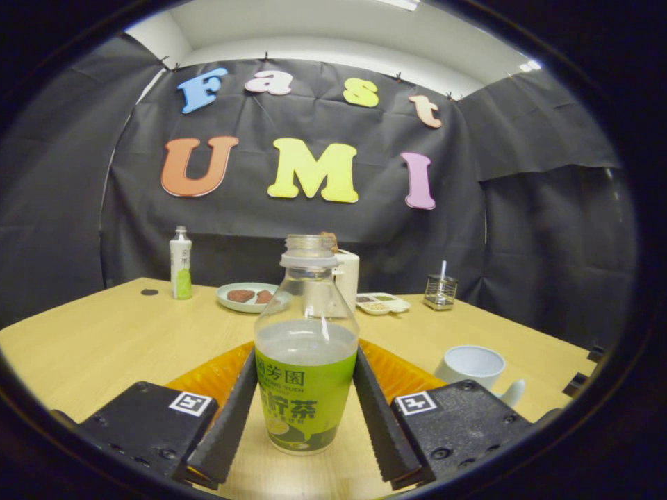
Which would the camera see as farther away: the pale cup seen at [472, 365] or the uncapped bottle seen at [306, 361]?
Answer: the pale cup
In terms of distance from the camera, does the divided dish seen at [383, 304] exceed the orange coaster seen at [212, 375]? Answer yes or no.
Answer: yes
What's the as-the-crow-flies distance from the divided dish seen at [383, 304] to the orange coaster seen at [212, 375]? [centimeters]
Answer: 56.8 cm
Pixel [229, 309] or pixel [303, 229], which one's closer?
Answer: pixel [229, 309]
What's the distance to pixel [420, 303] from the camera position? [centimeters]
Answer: 68.3 cm
